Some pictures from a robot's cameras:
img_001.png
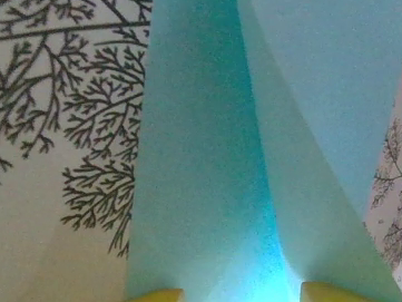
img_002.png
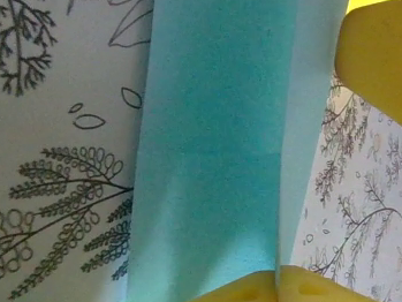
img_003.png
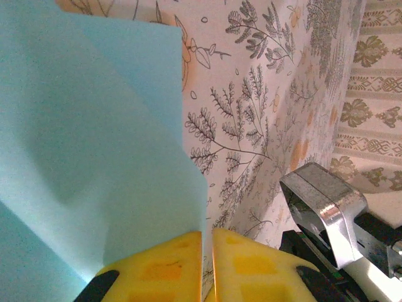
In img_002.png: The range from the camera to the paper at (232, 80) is 0.102 m.
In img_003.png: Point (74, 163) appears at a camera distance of 0.061 m.
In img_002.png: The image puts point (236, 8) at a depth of 0.100 m.
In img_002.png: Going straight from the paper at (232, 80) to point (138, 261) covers 0.043 m.
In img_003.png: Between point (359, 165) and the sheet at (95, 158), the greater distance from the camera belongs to point (359, 165).
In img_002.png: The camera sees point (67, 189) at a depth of 0.078 m.
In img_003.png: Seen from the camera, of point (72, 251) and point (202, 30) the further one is point (202, 30).
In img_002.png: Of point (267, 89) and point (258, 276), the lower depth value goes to point (258, 276).
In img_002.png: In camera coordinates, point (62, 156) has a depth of 0.077 m.
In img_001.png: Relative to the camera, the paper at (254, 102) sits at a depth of 0.095 m.
